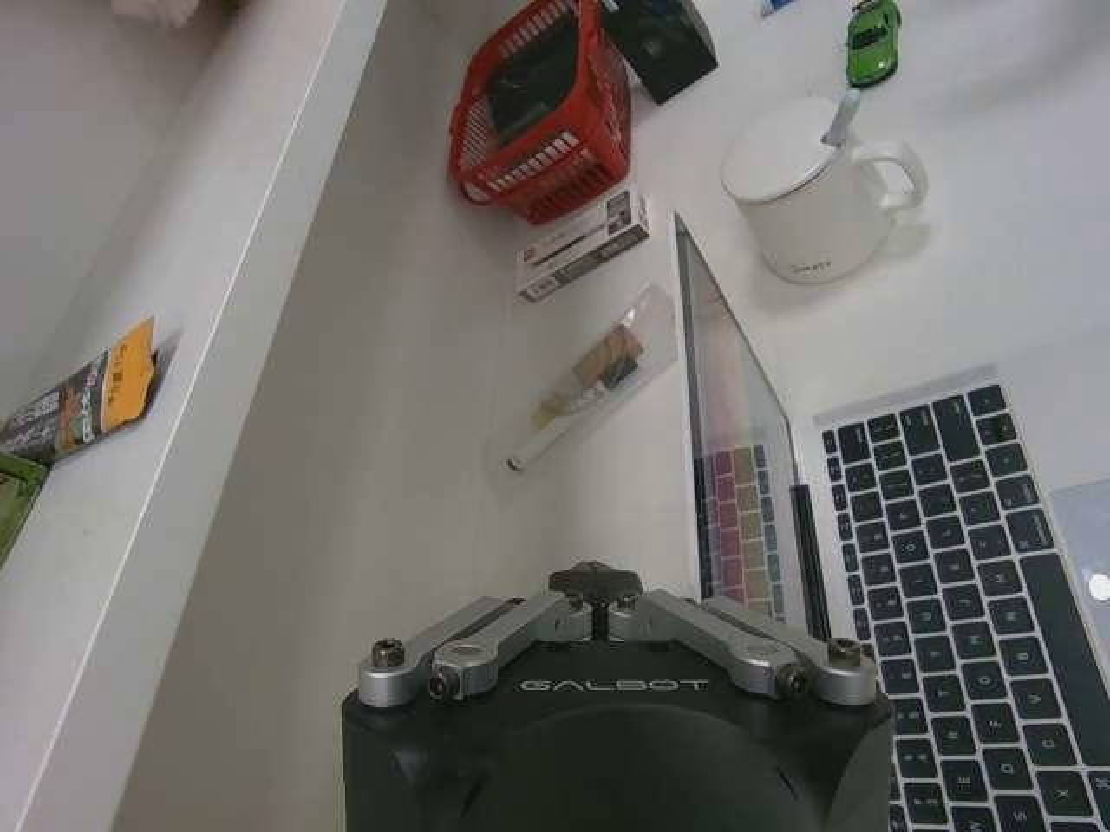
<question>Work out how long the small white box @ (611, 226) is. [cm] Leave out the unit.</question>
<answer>15.1</answer>
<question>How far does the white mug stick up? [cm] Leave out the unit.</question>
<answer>9.5</answer>
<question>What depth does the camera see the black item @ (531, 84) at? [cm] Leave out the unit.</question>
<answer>76.2</answer>
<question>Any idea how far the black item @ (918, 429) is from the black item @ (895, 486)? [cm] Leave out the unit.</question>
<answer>3.7</answer>
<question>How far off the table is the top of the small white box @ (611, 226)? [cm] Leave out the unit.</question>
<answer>2.2</answer>
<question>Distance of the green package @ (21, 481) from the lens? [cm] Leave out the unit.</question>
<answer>24.2</answer>
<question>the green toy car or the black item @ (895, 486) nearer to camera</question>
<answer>black item</answer>
